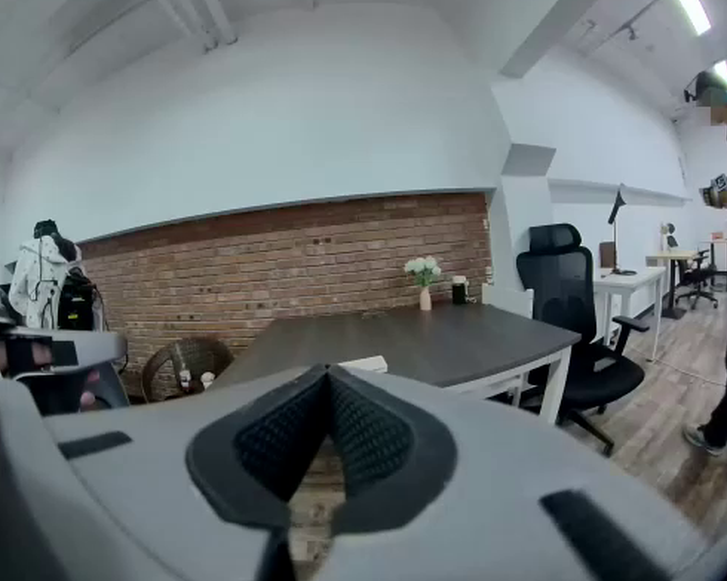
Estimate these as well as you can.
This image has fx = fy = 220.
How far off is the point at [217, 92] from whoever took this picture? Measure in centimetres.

I'd say 91.8 centimetres.

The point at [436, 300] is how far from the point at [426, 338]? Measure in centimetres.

Best guess: 61.0 centimetres.

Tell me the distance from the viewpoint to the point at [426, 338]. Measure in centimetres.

Estimated at 84.6 centimetres.

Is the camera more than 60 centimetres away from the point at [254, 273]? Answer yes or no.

yes

